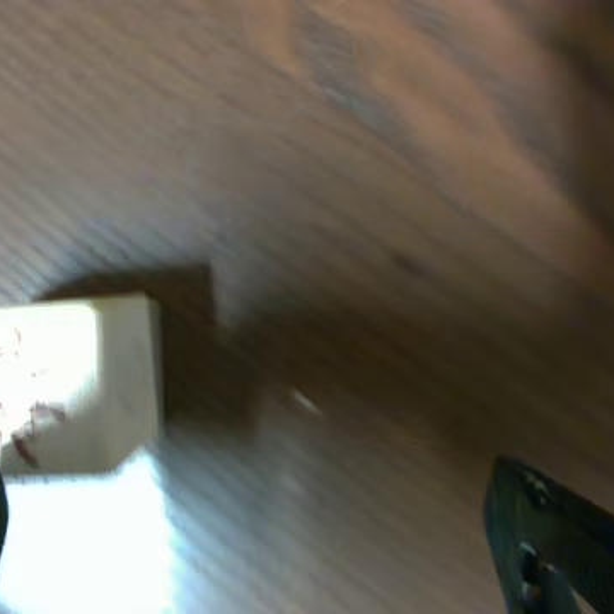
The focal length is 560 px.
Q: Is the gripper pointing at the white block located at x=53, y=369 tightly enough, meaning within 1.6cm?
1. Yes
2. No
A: 2
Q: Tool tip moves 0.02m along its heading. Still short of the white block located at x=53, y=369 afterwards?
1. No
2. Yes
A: 1
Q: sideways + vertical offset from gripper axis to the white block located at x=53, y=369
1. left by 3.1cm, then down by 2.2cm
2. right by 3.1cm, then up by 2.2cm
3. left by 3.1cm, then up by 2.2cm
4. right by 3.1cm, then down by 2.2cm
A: 3
